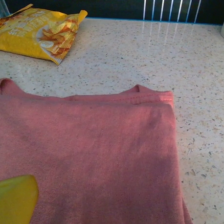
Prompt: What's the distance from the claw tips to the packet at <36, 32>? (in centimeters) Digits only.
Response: 29.5

